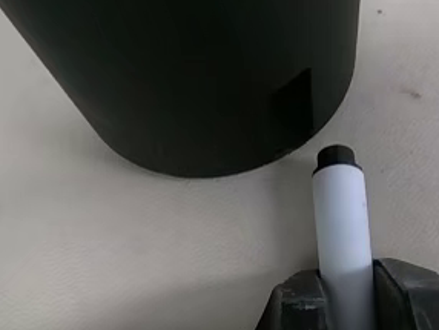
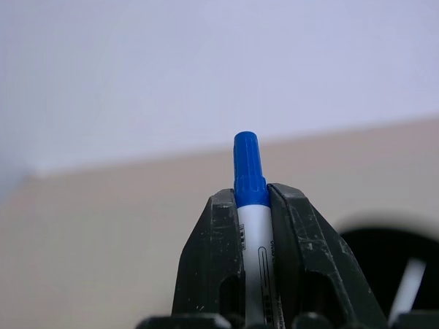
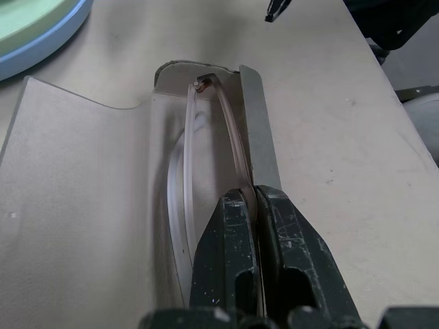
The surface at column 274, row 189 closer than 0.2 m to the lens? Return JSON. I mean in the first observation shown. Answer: {"answer": true}
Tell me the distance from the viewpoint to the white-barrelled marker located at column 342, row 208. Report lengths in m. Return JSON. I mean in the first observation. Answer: {"answer_m": 0.095}
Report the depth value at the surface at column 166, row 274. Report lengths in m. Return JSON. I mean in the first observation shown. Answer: {"answer_m": 0.113}
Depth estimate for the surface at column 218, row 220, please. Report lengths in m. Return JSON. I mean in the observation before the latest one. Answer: {"answer_m": 0.072}
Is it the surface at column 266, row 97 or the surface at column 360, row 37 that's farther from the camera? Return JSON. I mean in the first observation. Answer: {"answer": "surface at column 360, row 37"}
